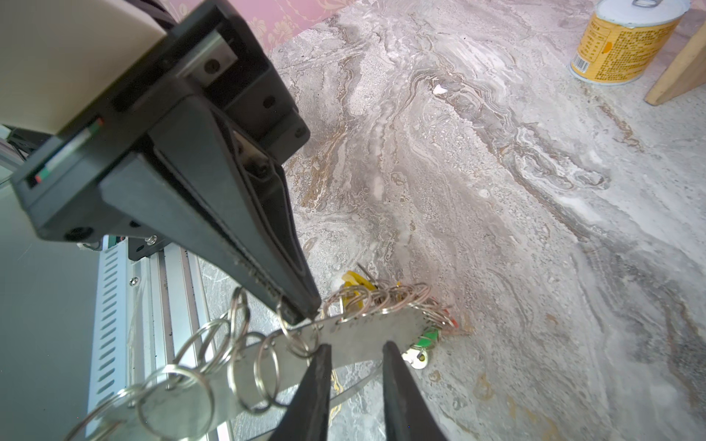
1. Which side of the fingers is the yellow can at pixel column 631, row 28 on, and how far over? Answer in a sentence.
Seen from the wrist camera, the yellow can at pixel column 631, row 28 is offset from the fingertips by 28 cm to the right.
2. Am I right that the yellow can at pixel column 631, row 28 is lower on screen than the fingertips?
No.
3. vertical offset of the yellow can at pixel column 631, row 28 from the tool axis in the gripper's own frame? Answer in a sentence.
The gripper's vertical error to the yellow can at pixel column 631, row 28, expressed in its own frame, is 13 cm up.
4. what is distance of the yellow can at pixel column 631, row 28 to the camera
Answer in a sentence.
The distance from the camera to the yellow can at pixel column 631, row 28 is 25 cm.
